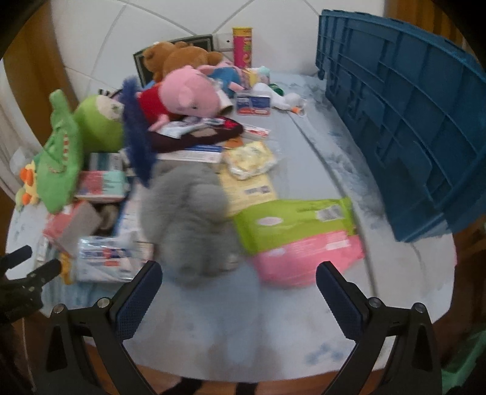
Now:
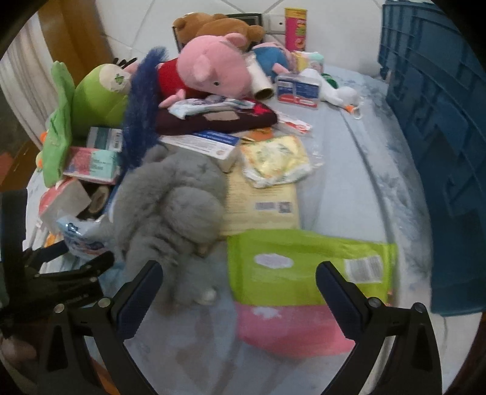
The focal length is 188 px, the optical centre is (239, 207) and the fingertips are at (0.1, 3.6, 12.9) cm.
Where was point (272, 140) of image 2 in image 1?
[245, 145]
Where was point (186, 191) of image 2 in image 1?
[203, 186]
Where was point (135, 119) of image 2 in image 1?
[136, 142]
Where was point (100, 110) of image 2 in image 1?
[102, 137]
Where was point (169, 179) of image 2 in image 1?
[186, 181]
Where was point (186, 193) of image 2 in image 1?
[203, 187]
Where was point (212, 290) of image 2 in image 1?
[232, 253]
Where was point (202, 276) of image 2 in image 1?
[224, 244]
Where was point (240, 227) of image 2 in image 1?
[237, 209]
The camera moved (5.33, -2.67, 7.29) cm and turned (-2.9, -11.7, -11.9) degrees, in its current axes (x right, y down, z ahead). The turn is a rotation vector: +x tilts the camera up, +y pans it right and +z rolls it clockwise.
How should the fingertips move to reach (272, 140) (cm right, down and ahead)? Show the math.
In image 1: (245, 145)
Lens distortion: small
Without the rotation = (245, 145) rotated by (2.9, 11.7, 11.9) degrees = (299, 139)
Shift in x = 299 - 272 = 27 px
Pixels from centre = 299 - 239 = 60 px
Depth = (focal length · move right - pixels from centre · move ahead) / shift = (188 · 5.33 - 60 · 7.29) / 27 = (1002.04 - 437.4) / 27 = 564.64 / 27 = 20.9 cm
Right of the camera ≈ 3.9 cm
Down from the camera ≈ -8.0 cm
From the fingertips = (right, down, depth) - fingertips = (3.9, -8.0, 20.9) - (0.1, 3.6, 12.9) = (3.8, -11.6, 8.0) cm
If I closed now, would that point be between the fingertips? no
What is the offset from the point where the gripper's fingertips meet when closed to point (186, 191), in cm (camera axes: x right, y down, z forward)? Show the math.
In image 1: (203, 186)
Lens distortion: small
Without the rotation = (203, 186) rotated by (2.9, 11.7, 11.9) degrees = (247, 174)
Shift in x = 247 - 186 = 61 px
Pixels from centre = 247 - 239 = 8 px
Depth = (focal length · move right - pixels from centre · move ahead) / shift = (188 · 5.33 - 8 · 7.29) / 61 = (1002.04 - 58.32) / 61 = 943.72 / 61 = 15.5 cm
Right of the camera = (x - centre x) · depth / focal length = (186 - 239) · 15.5 / 188 = -4.4 cm
Down from the camera = (y - centre y) · depth / focal length = (191 - 207) · 15.5 / 188 = -1.3 cm
From the fingertips = (right, down, depth) - fingertips = (-4.4, -1.3, 15.5) - (0.1, 3.6, 12.9) = (-4.5, -4.9, 2.6) cm
If I closed now, would that point be between the fingertips? no
